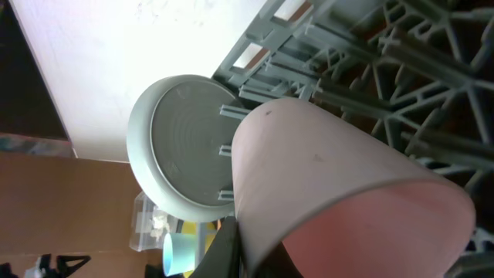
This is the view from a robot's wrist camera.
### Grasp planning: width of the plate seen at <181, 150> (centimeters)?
10.0cm.

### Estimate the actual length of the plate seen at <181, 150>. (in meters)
0.163m.

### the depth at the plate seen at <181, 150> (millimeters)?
268mm.

